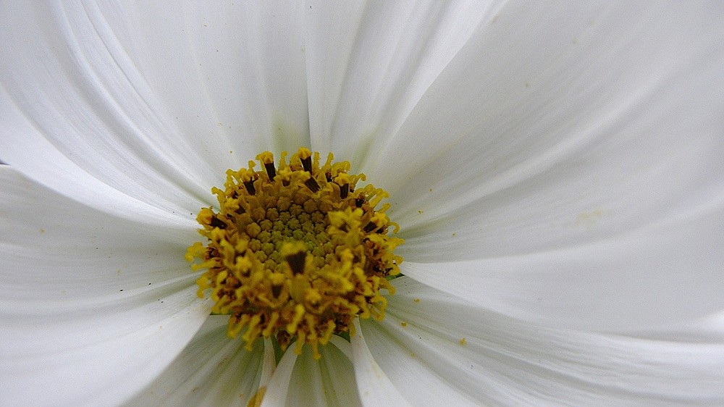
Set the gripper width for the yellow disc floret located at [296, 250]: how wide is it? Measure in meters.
0.015 meters
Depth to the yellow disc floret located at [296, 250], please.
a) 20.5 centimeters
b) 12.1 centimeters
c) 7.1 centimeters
c
